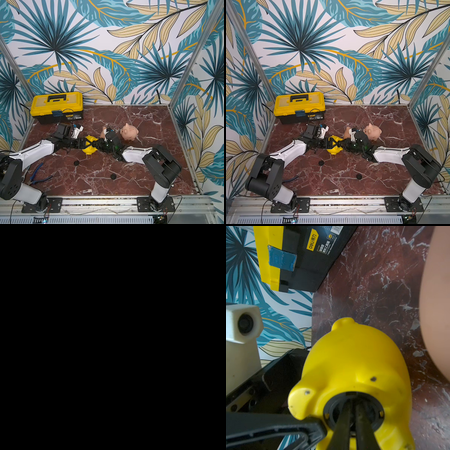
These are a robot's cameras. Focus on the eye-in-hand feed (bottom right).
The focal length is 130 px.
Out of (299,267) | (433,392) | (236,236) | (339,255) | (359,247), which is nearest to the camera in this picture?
(433,392)

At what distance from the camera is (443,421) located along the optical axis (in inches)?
4.49

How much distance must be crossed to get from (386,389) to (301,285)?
454 millimetres

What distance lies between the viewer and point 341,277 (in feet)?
1.05

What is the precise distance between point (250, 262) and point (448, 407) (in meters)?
0.72

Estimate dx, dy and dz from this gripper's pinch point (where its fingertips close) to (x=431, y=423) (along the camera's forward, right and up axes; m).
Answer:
(0.029, 0.088, -0.036)

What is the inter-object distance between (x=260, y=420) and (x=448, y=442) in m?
0.17

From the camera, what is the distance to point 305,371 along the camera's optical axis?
0.323ft

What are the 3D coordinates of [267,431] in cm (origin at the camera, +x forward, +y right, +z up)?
(9.5, -4.8, -6.1)

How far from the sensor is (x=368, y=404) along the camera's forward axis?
0.265 ft

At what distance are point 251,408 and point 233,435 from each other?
0.06 m

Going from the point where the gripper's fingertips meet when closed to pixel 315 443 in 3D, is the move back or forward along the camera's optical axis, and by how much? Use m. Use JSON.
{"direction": "back", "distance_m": 0.032}

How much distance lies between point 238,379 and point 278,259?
27.8 centimetres

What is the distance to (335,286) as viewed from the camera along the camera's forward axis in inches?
13.90

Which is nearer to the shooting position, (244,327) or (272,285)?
(244,327)

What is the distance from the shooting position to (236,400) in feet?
0.43

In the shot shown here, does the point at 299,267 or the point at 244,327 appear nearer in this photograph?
the point at 244,327

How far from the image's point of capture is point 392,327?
172 millimetres

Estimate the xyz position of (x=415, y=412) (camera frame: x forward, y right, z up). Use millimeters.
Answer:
(140, 92, -82)

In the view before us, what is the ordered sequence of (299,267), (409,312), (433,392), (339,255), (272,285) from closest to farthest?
(433,392), (409,312), (339,255), (299,267), (272,285)

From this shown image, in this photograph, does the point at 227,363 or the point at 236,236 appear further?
the point at 236,236

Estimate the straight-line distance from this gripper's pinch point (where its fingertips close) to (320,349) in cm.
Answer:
4.9

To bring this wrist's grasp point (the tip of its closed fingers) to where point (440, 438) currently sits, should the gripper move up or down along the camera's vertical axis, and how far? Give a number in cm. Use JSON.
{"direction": "down", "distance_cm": 4.5}

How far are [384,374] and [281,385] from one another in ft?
0.46

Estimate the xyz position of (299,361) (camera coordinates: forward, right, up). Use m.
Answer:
(0.191, -0.055, -0.032)

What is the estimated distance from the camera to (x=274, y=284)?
42.4 centimetres

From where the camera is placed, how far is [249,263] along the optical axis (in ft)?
1.78
